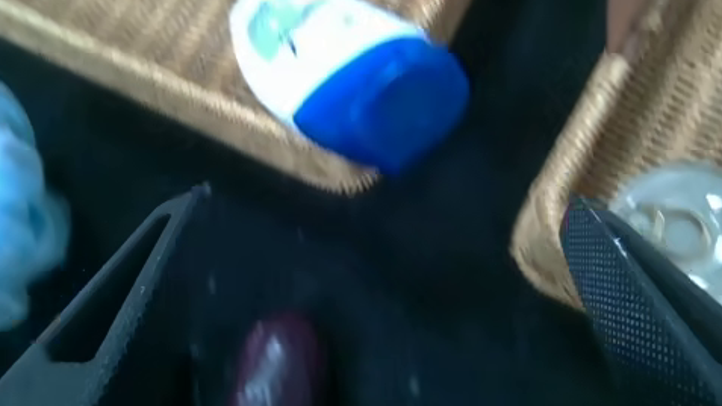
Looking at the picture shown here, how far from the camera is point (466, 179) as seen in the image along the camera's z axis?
0.267 meters

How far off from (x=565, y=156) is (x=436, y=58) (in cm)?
6.4

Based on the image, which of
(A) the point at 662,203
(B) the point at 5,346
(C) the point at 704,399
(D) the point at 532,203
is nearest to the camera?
(C) the point at 704,399

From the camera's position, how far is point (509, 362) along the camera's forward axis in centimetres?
23.9

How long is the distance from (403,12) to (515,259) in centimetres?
15.4

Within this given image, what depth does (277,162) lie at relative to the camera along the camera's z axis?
274mm

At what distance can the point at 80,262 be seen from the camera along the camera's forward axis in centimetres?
28.3

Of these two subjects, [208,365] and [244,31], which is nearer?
[244,31]

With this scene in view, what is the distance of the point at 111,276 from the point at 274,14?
0.155 metres

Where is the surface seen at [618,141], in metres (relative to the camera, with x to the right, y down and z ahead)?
(0.132, -0.031, 0.257)

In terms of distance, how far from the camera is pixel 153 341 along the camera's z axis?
3.56 inches

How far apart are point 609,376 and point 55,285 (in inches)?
11.98

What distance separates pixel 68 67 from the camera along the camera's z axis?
0.321 meters

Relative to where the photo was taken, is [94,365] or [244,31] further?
[244,31]

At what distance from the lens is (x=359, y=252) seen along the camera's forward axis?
10.40 inches

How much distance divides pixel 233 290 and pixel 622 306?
0.210 metres

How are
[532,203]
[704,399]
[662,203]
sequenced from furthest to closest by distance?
[532,203], [662,203], [704,399]

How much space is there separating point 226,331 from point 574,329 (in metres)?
0.179

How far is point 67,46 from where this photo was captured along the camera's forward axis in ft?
0.829

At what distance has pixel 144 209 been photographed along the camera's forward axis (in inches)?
11.31

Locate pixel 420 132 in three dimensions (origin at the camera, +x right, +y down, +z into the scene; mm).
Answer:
(26, -31, 221)

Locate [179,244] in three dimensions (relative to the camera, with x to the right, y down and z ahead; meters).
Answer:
(-0.040, 0.009, 0.107)
